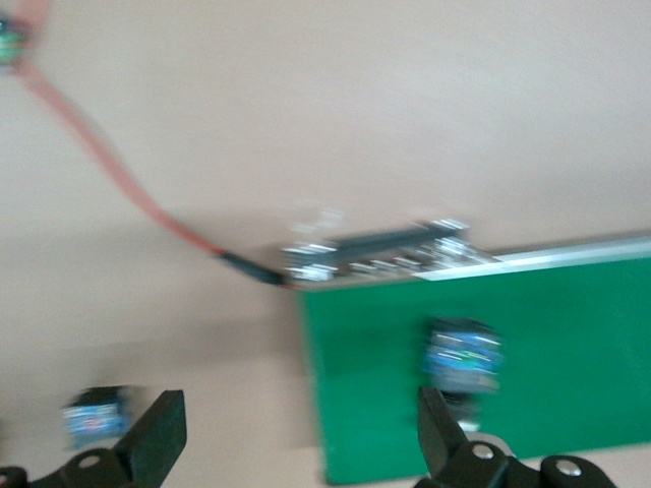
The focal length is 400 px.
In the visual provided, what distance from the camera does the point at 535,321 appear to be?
26.0 centimetres

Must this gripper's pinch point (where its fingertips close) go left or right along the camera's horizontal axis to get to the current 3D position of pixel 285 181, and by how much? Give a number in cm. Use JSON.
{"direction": "left", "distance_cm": 2.3}

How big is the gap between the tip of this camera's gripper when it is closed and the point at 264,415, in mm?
204

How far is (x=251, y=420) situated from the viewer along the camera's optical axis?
34.5 centimetres

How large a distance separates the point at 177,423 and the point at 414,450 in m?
0.195

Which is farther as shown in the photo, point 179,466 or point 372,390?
point 179,466

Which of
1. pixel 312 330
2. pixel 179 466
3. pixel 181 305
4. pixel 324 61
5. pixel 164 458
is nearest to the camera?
pixel 164 458

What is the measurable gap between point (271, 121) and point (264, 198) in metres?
0.058

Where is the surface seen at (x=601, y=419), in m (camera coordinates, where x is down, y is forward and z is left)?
(0.121, 0.277, -0.194)

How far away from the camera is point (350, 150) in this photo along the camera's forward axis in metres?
0.299

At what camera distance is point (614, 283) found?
0.842 feet

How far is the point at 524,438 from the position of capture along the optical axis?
0.278 meters

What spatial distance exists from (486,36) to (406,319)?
21.4 cm

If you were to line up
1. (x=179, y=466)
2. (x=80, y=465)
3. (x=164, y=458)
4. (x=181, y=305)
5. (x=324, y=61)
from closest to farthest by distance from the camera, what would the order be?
(x=80, y=465) → (x=164, y=458) → (x=324, y=61) → (x=181, y=305) → (x=179, y=466)

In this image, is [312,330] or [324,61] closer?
[312,330]

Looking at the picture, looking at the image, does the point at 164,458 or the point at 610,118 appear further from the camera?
the point at 610,118

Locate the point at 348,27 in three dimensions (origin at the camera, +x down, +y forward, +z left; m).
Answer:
(-0.158, 0.280, -0.014)

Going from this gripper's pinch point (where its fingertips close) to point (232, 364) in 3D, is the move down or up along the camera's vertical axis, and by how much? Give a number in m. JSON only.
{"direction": "down", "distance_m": 0.036}

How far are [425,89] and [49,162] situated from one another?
28.5 centimetres

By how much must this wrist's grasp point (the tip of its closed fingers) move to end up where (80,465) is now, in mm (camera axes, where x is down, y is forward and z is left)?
(-6, -64, 54)

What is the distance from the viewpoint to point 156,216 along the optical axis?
0.302 meters

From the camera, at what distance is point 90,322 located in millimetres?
319

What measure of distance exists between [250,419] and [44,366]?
0.177 metres

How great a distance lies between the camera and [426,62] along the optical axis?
0.287 m

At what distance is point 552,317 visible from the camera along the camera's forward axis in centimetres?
26.0

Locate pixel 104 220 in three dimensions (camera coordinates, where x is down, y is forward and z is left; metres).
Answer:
(-0.022, 0.301, 0.173)

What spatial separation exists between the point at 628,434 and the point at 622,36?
29.1cm
